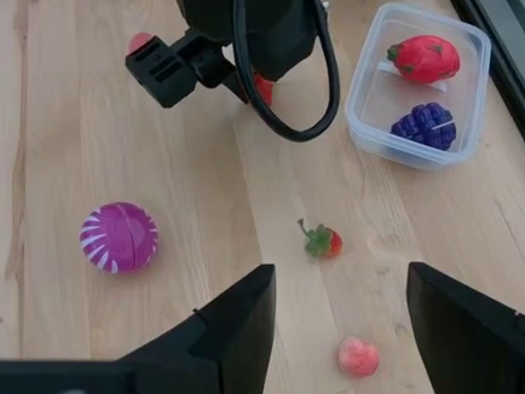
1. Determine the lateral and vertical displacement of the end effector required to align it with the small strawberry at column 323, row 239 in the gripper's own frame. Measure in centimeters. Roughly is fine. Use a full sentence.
The sideways and vertical offset from the gripper's axis to the small strawberry at column 323, row 239 is 1 cm right and 8 cm down.
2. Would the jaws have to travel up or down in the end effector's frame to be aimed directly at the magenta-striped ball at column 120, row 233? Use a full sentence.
In the gripper's frame, the vertical direction toward the magenta-striped ball at column 120, row 233 is down.
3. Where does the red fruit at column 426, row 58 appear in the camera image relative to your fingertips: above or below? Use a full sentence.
In the camera image, the red fruit at column 426, row 58 is above the fingertips.
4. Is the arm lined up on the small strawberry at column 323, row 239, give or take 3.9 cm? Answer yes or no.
no
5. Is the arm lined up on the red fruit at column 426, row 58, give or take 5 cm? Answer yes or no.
no
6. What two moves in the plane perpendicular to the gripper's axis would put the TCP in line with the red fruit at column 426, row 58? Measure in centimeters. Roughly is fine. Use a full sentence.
The alignment correction needed for the red fruit at column 426, row 58 in the gripper's frame is 11 cm right and 6 cm up.
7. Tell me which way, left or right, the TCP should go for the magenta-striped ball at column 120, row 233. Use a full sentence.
Measured against the claw, the magenta-striped ball at column 120, row 233 lies left.
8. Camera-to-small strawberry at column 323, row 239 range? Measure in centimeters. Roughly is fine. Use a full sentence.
Along the camera's viewing axis, the small strawberry at column 323, row 239 is 33 cm out.
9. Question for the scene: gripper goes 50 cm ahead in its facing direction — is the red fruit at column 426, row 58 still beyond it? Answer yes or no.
no
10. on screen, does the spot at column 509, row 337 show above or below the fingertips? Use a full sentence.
In the 2D image, the spot at column 509, row 337 is below the fingertips.
